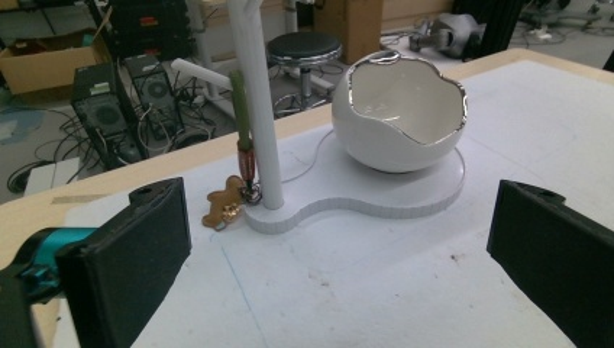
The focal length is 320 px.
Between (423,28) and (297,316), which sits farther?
(423,28)

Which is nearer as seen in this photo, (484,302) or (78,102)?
(484,302)

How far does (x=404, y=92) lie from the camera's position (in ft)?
1.179

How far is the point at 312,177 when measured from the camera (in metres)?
0.339

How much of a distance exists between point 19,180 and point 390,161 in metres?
1.822

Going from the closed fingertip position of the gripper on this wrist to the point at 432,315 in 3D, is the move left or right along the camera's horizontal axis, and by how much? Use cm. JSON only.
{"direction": "right", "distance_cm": 8.4}

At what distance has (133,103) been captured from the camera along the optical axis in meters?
1.523

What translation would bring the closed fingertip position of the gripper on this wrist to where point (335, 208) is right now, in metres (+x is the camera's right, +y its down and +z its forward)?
(0.019, 0.027, 0.205)

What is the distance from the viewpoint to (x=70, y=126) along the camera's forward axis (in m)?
1.804

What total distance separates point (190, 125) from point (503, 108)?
155.4 centimetres

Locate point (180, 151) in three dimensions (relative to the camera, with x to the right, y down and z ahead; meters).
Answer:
(-0.179, -0.032, 0.443)

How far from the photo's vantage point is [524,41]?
8.278 feet

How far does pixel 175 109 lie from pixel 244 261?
1491mm

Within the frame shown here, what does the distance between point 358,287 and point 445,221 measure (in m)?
0.115

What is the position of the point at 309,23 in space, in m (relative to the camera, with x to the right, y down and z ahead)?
(0.015, -1.164, 2.432)

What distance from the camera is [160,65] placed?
150.7cm

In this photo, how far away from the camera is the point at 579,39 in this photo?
2.508 m

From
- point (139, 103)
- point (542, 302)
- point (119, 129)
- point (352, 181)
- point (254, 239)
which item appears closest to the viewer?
point (542, 302)

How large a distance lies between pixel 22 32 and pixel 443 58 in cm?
302.5

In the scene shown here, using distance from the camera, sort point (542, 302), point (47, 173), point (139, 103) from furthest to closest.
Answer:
point (139, 103) → point (47, 173) → point (542, 302)

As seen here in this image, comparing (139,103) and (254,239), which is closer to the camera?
(254,239)

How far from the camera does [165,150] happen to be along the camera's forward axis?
1528 mm

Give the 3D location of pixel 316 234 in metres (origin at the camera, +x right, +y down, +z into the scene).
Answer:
(0.009, 0.057, 0.297)

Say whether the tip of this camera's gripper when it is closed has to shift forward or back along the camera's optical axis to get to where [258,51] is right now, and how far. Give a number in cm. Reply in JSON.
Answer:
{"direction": "forward", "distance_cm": 9.9}

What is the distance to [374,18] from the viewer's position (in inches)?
84.17

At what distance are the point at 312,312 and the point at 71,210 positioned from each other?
279 millimetres

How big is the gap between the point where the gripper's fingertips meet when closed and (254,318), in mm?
167
